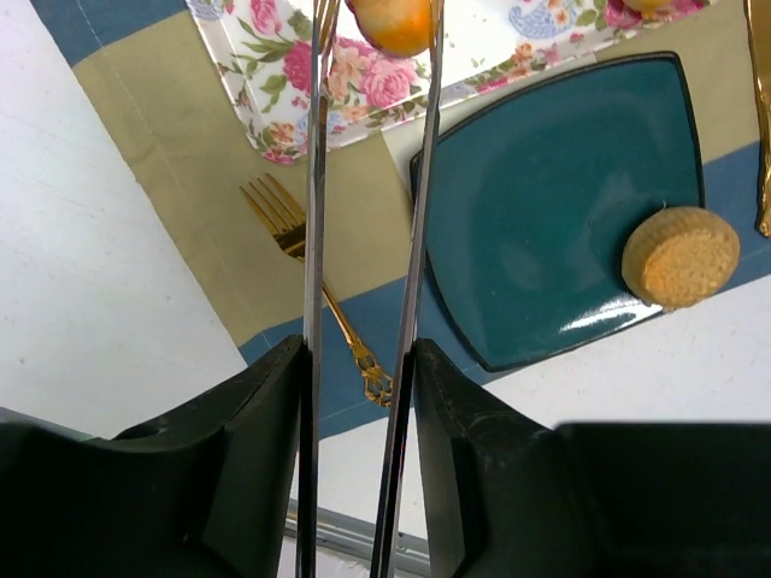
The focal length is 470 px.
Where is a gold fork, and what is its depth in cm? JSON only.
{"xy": [341, 320], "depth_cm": 34.2}
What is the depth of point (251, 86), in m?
0.278
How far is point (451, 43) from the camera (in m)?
0.277
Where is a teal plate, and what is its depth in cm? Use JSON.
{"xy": [542, 181], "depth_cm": 30.2}
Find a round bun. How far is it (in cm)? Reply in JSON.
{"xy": [681, 255], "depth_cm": 29.2}
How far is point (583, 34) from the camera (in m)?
0.279
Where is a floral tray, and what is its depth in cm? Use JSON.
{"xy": [363, 87], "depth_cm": 28.3}
